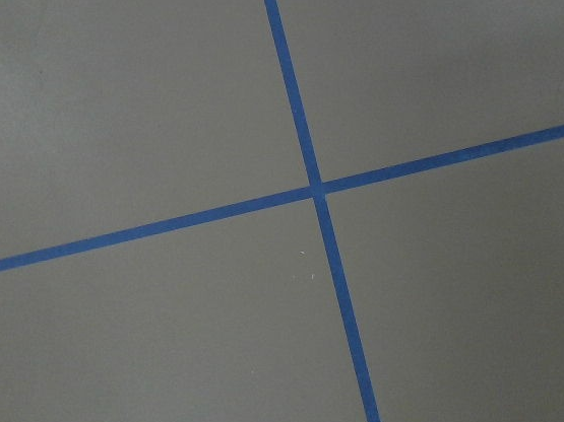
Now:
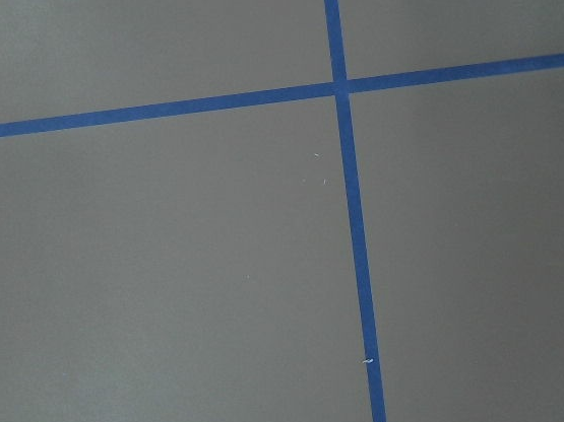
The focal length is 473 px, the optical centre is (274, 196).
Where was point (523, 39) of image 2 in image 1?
[476, 128]
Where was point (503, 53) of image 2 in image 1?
[460, 143]
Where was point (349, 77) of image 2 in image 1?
[323, 180]
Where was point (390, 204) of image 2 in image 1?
[376, 291]
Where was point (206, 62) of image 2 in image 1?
[195, 180]
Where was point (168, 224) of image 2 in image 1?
[173, 331]
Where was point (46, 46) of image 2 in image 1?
[54, 181]
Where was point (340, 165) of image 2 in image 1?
[326, 260]
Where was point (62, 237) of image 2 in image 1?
[78, 352]
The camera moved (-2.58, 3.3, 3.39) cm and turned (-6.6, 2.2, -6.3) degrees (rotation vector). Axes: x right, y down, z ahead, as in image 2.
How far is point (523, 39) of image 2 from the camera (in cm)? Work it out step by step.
In image 1: (476, 128)
Lens distortion: small
With the camera's turn undone = (476, 128) rotated by (6.6, -2.2, 6.3) degrees = (468, 95)
Disparity in y = 95 - 39 = 56 px
Pixels from centre = 95 - 196 = -101 px
Depth = (focal length · move down - pixels from centre · move ahead) / disparity = (473 · 3.3 - (-101) · 3.39) / 56 = (1560.9 - (-342.39)) / 56 = 1903.29 / 56 = 34.0 cm
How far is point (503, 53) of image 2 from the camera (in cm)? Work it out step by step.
In image 1: (460, 143)
Lens distortion: small
With the camera's turn undone = (460, 143) rotated by (6.6, -2.2, 6.3) degrees = (450, 108)
Disparity in y = 108 - 53 = 55 px
Pixels from centre = 108 - 196 = -88 px
Depth = (focal length · move down - pixels from centre · move ahead) / disparity = (473 · 3.3 - (-88) · 3.39) / 55 = (1560.9 - (-298.32)) / 55 = 1859.22 / 55 = 33.8 cm
